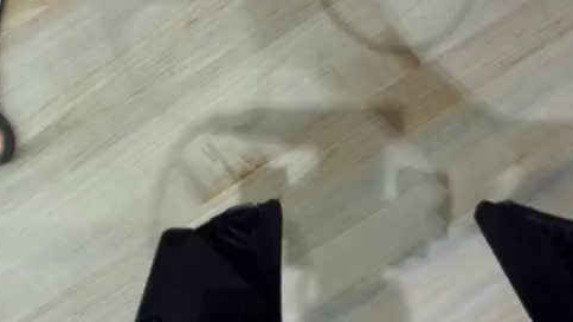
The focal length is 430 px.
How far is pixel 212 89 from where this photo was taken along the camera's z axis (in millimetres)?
399

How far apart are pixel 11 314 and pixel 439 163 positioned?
424 mm

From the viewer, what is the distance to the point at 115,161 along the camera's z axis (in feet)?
1.31

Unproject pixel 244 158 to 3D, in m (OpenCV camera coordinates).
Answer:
(-0.039, -0.003, 0.398)

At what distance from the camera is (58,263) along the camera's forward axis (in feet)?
1.31

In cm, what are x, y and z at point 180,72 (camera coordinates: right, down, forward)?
(-9.7, -8.1, 39.9)

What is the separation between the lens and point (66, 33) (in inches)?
15.76

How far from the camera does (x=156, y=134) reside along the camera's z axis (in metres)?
0.40

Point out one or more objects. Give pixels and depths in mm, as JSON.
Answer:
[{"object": "worktop", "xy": [120, 246], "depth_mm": 398}]

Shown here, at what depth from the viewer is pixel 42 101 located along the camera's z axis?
400 mm

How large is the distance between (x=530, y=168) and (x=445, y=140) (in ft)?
0.27

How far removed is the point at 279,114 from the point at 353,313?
0.646ft

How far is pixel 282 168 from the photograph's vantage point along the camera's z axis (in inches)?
15.67

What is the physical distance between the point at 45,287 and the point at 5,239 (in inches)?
2.29

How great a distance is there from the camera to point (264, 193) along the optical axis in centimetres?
39.8
